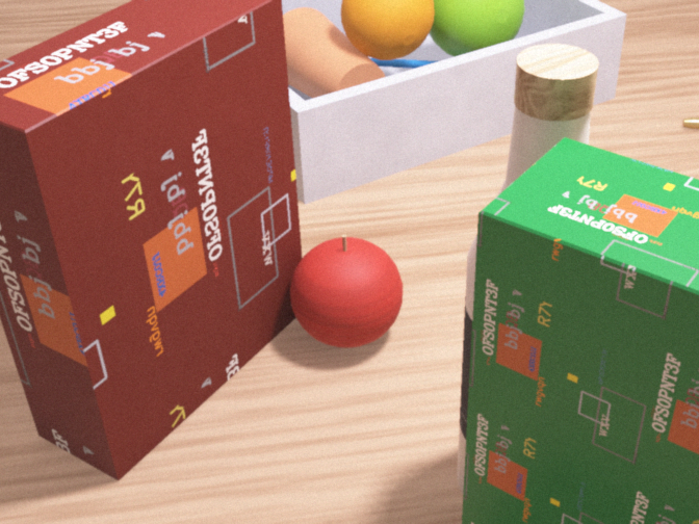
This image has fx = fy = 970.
From the viewpoint of this photo, the cup at pixel (x=322, y=55) is 77.0 centimeters away.
The box at pixel (x=132, y=212) lies at roughly 44.7 centimeters from the camera.
Point (x=570, y=165) lies at roughly 32.6 centimeters from the camera.
The straight-line distance between the box at pixel (x=132, y=212) and the cup at pixel (x=322, y=55) is 36.0 centimeters.
The estimated depth of point (x=376, y=134) from the camera is 70.6 centimeters.
In camera coordinates, point (x=391, y=93) has a depth of 69.4 centimeters.
